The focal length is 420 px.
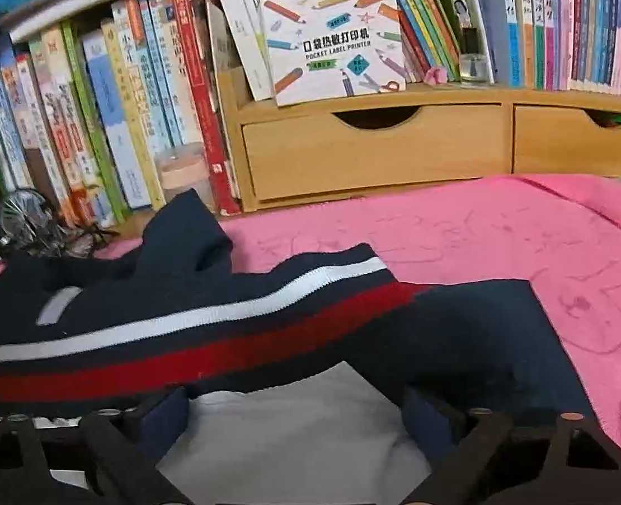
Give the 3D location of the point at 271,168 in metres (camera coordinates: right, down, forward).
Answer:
(-0.033, -0.072, 0.353)

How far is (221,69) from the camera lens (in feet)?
1.129

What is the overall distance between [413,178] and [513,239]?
0.387 ft

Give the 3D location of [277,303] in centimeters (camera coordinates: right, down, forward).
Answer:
(-1.4, 2.1, 17.6)

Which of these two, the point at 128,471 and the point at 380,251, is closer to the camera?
the point at 128,471

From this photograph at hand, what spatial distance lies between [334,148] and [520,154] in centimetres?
17.2

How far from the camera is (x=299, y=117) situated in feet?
1.099

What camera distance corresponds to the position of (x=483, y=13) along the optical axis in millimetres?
335

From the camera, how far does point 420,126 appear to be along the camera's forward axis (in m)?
0.337

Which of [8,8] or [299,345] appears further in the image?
[8,8]

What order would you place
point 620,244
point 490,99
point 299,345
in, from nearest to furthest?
point 299,345
point 620,244
point 490,99

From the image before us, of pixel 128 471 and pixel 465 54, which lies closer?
pixel 128 471

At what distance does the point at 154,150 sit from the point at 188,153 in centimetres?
4.8

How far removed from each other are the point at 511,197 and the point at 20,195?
1.546 feet

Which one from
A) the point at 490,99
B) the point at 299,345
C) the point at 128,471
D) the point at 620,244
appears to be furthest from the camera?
the point at 490,99

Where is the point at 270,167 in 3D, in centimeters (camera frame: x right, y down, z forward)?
(-3.4, -7.3, 35.2)

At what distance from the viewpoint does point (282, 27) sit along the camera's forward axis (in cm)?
30.4

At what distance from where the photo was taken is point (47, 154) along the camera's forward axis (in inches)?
14.39

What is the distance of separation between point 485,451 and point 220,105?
33.8 centimetres

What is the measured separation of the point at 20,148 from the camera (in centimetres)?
35.6

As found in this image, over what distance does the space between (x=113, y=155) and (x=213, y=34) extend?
0.160 meters

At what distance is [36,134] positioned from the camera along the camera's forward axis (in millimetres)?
354

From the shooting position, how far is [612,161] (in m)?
0.334
